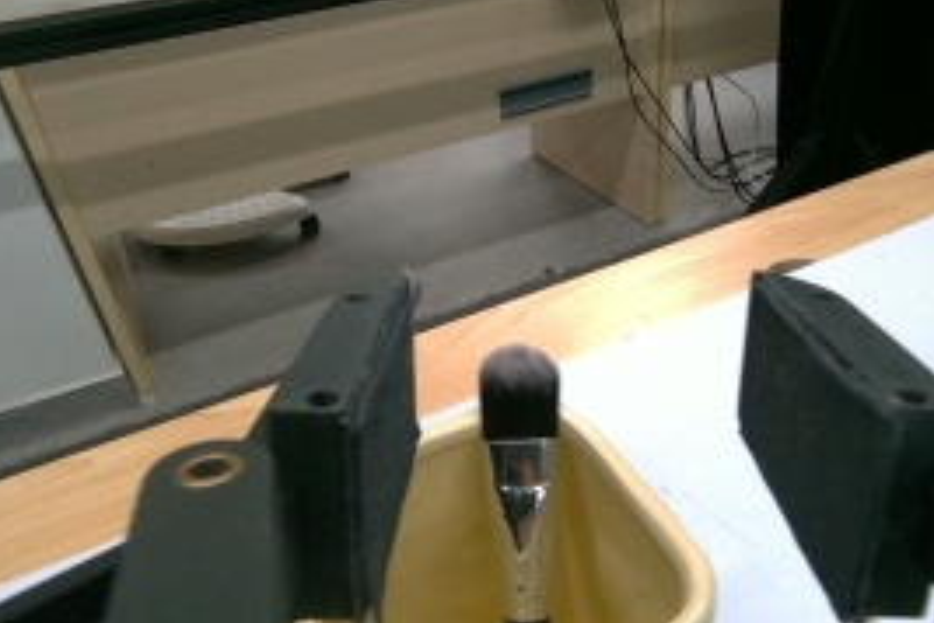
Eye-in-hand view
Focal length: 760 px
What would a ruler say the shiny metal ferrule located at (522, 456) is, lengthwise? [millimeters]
47 mm.

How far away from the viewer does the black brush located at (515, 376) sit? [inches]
7.6 in.

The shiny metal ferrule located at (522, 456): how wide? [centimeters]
1.4 cm.

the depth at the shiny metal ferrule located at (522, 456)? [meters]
0.191 m.

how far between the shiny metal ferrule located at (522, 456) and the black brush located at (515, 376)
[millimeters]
20 mm.

